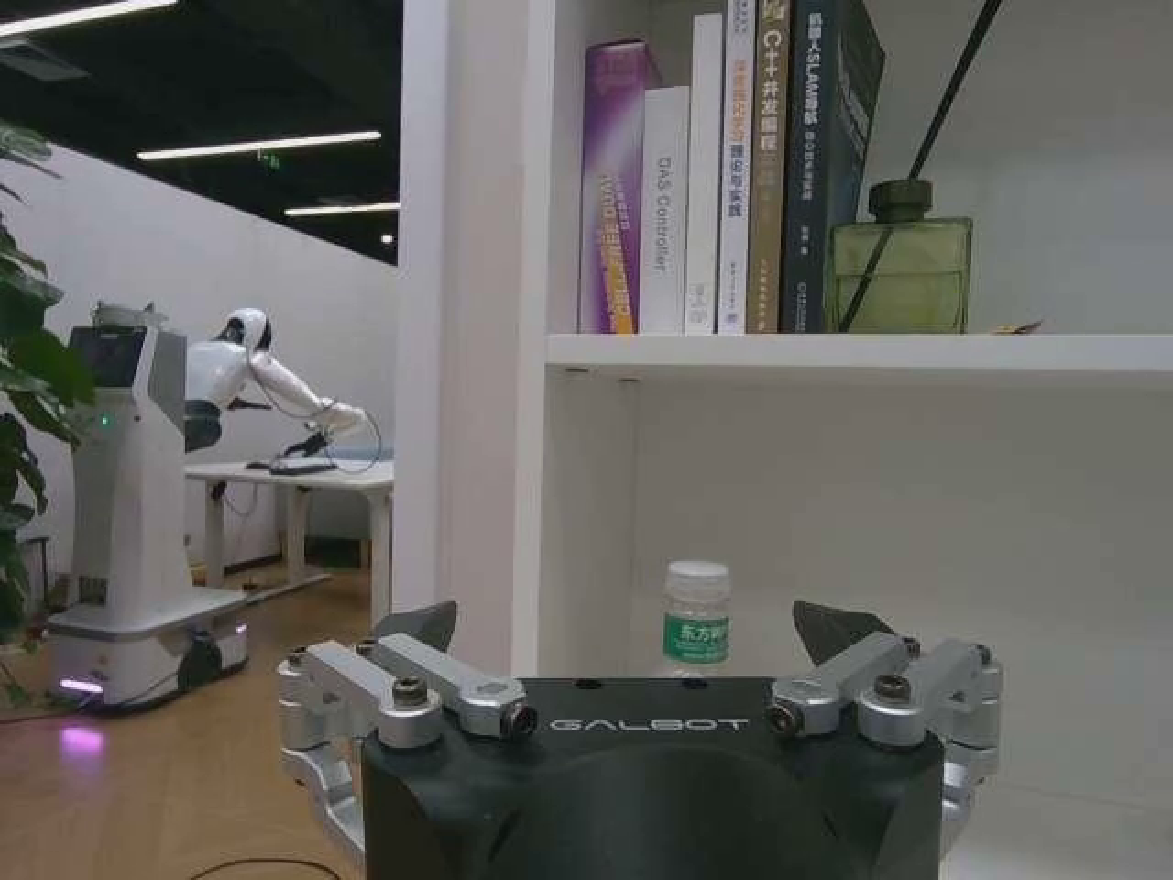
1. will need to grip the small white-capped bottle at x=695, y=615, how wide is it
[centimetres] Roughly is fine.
4 centimetres
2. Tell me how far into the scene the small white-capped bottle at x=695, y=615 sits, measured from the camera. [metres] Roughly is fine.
0.43 metres
